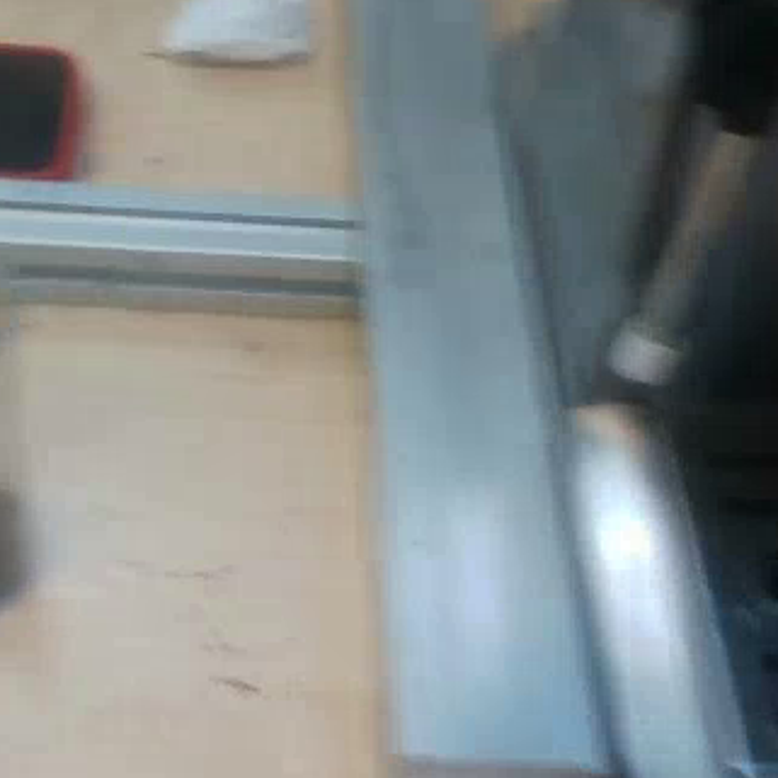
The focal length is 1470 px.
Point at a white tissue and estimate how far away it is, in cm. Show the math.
Location: (248, 18)
Edges: (182, 6), (309, 6)
Size in the image = 309 - 182 = 127 px
Real size: about 4.9 cm
Distance from the camera = focal length * real size / size in the image = 1470 * 4.9 / 127 = 56.7 cm
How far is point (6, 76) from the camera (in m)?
0.538
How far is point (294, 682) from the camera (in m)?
0.412
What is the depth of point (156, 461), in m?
0.455
